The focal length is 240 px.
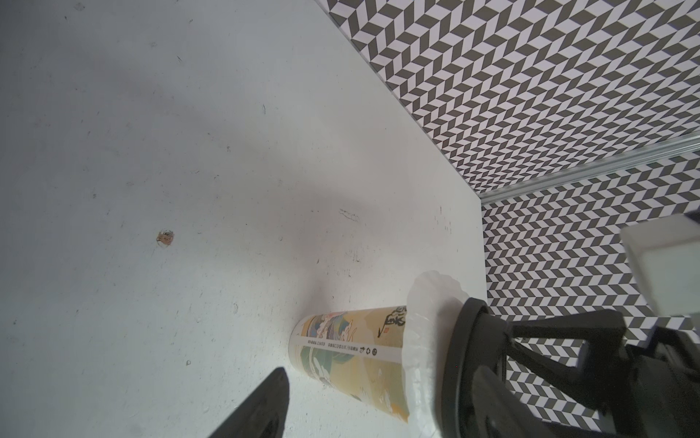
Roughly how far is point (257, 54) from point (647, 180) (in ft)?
3.079

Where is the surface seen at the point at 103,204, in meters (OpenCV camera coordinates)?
(-0.188, -0.016, 0.179)

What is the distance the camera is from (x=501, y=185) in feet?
2.673

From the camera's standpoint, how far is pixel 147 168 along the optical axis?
7.97 inches

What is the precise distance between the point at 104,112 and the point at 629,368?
0.389 m

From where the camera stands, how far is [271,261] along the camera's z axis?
27.2 cm

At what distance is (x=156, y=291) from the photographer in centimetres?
19.3

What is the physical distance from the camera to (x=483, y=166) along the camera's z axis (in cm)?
74.4

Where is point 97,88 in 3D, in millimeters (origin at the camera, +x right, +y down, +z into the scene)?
(-201, -99, 188)

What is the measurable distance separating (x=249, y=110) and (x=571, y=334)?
34.5cm

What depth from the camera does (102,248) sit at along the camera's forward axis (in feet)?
0.573

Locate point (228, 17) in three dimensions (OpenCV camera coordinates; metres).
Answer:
(-0.152, -0.226, 0.282)

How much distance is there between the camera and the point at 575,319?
0.507 ft

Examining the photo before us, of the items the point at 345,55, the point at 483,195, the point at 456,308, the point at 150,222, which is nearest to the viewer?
the point at 456,308

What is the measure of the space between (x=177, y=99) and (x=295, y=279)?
0.667 ft

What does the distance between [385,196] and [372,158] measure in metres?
0.070

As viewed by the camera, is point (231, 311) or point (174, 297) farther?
point (231, 311)

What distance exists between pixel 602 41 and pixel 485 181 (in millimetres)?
414

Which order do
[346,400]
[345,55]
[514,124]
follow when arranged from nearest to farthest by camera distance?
[346,400] < [345,55] < [514,124]

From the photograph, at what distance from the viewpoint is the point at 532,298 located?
2.431 ft

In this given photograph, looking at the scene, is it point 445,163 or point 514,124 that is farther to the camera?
point 445,163

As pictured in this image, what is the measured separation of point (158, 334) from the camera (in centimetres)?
18.9

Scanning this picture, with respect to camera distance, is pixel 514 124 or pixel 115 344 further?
pixel 514 124
